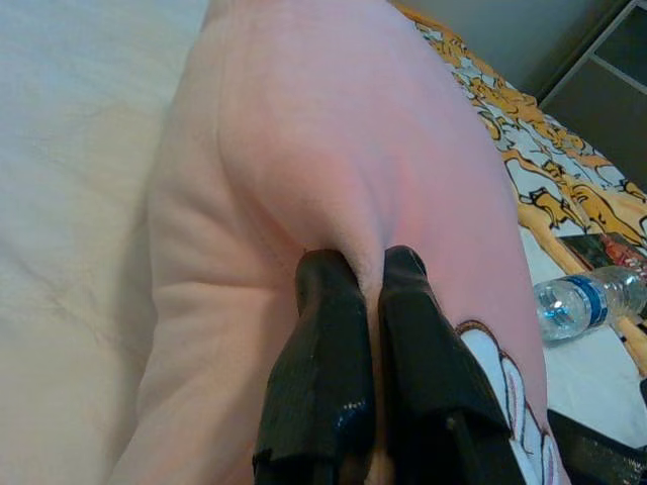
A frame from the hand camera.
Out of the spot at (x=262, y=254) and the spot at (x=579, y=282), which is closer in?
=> Between the spot at (x=262, y=254) and the spot at (x=579, y=282), the one more in the foreground is the spot at (x=262, y=254).
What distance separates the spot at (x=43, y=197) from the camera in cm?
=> The spot at (x=43, y=197) lies at roughly 23.2 cm from the camera.
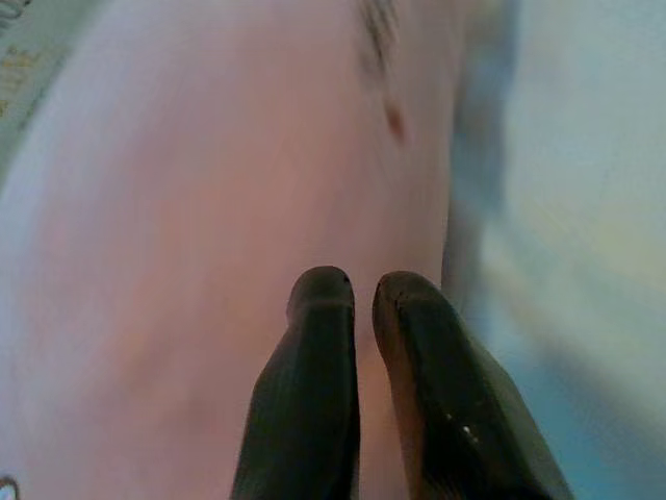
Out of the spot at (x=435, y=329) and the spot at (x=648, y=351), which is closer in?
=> Between the spot at (x=435, y=329) and the spot at (x=648, y=351), the one more in the foreground is the spot at (x=435, y=329).
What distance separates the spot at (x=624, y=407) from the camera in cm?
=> The spot at (x=624, y=407) lies at roughly 13.7 cm from the camera.
